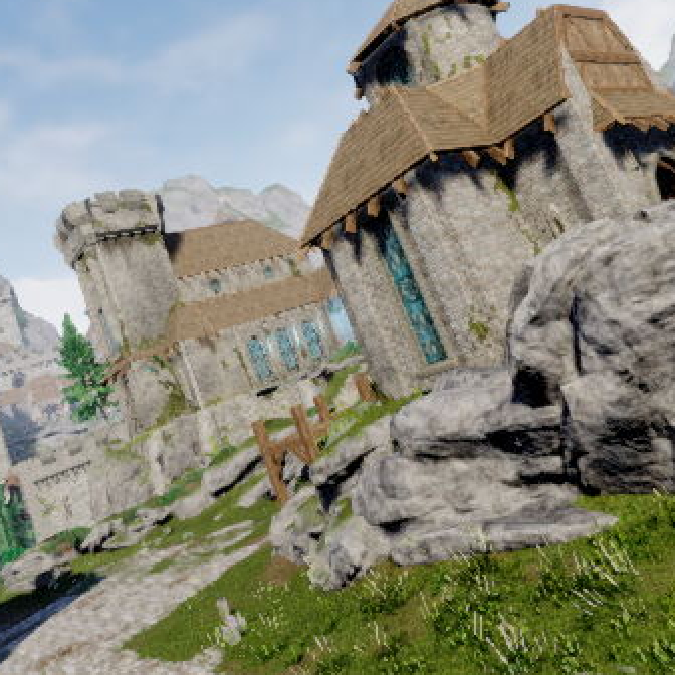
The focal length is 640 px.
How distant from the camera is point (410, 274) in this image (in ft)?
62.9

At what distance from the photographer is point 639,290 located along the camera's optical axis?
37.0ft

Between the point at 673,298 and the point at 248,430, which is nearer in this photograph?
the point at 673,298

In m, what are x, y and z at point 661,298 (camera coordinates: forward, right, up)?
(11.16, 5.75, 0.75)

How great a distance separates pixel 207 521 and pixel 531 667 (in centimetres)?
3325

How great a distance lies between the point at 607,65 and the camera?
18438 millimetres

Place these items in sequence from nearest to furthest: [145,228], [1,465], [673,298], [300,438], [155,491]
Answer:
[673,298]
[300,438]
[155,491]
[145,228]
[1,465]

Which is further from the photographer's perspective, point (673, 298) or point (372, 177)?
point (372, 177)

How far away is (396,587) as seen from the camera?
14453 millimetres

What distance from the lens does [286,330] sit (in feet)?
196

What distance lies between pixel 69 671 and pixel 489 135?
21.4 m

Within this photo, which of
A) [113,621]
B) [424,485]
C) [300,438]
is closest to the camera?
[424,485]

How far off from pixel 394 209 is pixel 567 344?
299 inches

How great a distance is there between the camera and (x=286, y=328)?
5973 centimetres

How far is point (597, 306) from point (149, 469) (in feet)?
154

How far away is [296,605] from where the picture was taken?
755 inches

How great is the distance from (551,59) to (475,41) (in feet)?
15.1

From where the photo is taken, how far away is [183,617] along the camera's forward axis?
22657 millimetres

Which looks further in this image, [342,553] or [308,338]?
[308,338]

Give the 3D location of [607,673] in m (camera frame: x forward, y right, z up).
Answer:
(10.04, 3.96, -4.78)

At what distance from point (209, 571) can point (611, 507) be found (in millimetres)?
19574

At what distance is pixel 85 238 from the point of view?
5468 centimetres

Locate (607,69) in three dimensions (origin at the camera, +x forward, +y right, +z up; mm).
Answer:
(18355, 8291, 8235)
